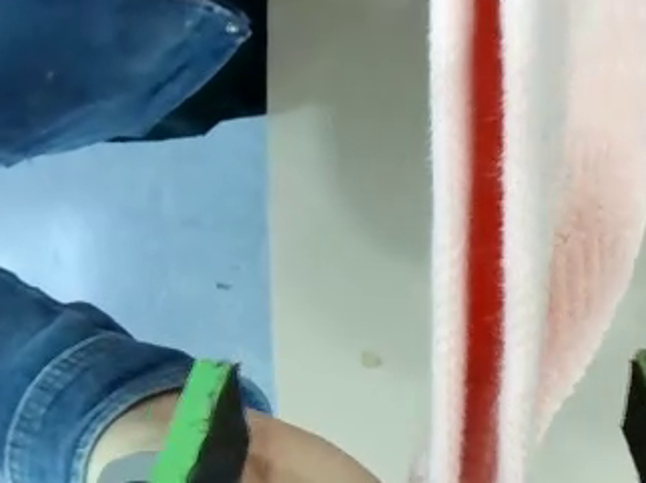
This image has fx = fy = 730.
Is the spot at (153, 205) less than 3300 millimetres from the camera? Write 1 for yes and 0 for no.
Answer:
1
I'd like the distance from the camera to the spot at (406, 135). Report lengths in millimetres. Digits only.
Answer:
571
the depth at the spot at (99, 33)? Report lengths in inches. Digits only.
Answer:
17.8
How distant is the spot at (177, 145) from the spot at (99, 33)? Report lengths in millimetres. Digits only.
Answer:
1380
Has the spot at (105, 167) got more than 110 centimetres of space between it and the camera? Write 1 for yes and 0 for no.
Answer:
1
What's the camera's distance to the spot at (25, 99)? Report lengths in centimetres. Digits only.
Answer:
43.7
